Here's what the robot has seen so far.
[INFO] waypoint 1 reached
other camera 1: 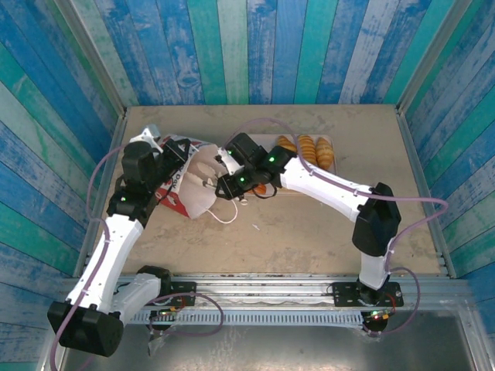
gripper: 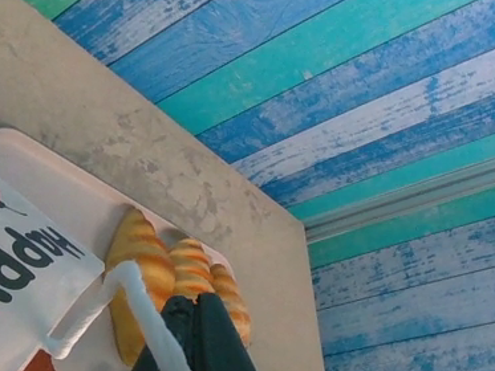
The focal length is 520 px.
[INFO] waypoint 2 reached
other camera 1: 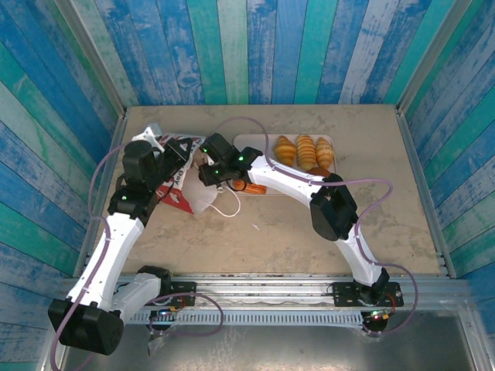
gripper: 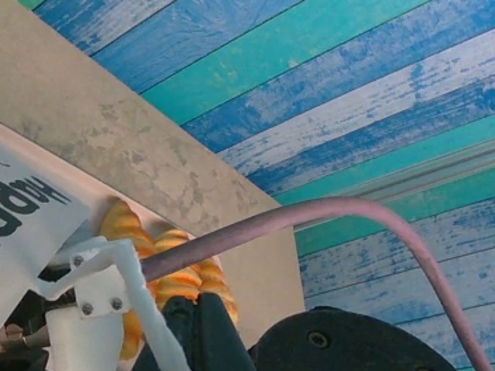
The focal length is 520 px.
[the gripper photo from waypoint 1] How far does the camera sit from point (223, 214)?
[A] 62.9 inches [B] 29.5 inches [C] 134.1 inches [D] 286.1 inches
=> [B] 29.5 inches
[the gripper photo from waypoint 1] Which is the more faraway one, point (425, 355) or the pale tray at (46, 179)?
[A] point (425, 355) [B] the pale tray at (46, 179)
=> [A] point (425, 355)
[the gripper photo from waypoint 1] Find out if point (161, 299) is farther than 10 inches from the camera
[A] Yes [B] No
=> [A] Yes
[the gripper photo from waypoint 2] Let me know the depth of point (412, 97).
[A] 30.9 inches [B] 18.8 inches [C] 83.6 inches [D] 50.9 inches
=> [A] 30.9 inches
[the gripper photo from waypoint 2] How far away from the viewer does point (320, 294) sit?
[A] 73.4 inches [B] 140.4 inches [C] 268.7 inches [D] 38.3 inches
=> [D] 38.3 inches
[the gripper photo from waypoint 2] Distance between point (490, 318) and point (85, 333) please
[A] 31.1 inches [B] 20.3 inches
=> [A] 31.1 inches
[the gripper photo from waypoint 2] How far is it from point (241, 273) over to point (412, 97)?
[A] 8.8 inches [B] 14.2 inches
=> [B] 14.2 inches
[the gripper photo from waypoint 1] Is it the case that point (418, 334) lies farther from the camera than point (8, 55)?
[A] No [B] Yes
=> [B] Yes
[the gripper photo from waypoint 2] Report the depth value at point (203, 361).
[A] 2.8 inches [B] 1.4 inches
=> [A] 2.8 inches
